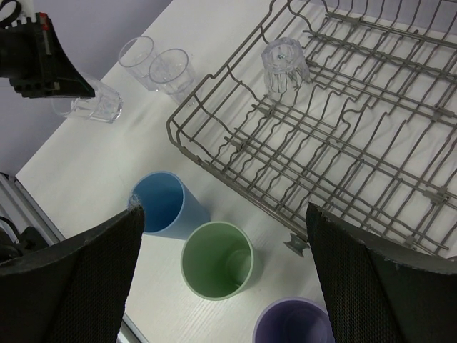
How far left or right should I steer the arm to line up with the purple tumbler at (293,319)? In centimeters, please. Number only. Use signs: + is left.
-9.1
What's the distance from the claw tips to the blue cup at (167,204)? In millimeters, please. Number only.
306
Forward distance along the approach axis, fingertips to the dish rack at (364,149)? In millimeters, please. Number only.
226
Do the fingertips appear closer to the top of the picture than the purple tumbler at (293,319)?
yes
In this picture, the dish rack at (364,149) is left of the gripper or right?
right
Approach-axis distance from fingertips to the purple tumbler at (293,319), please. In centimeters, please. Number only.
0.9
